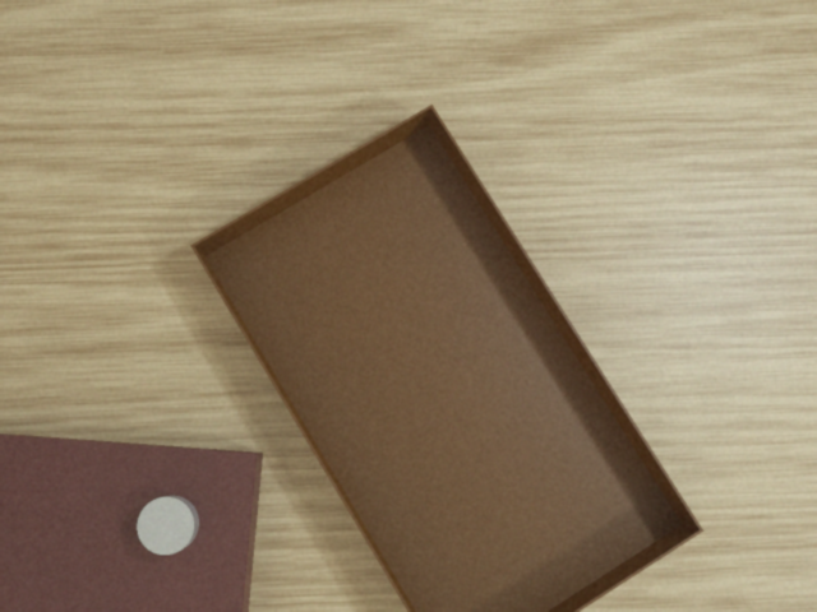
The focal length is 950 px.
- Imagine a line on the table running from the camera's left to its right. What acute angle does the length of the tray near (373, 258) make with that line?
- 59 deg
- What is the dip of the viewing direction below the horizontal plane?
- 82 deg
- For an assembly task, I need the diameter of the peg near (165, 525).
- 0.034m
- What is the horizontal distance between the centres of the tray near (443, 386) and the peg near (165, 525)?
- 0.186m
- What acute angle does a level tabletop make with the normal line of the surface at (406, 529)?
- 90 deg
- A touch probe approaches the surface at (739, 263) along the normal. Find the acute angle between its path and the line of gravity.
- 0 deg
